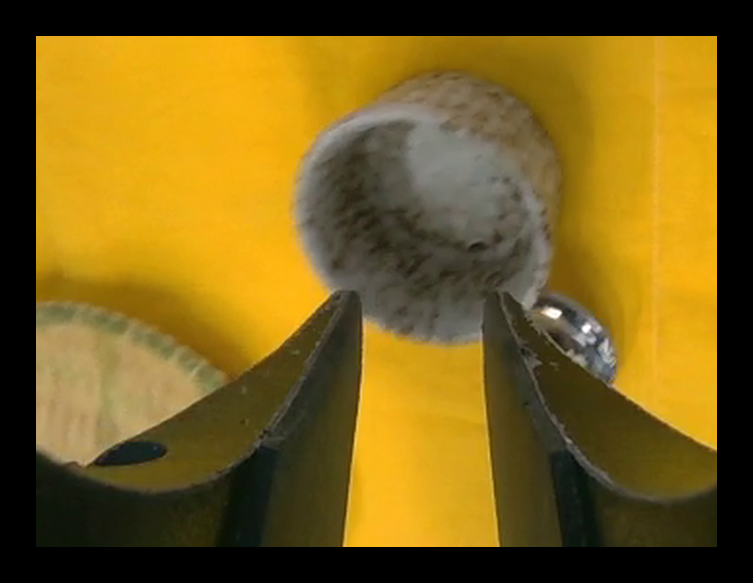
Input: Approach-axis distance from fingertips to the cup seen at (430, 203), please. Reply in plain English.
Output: Something like 2.8 in.
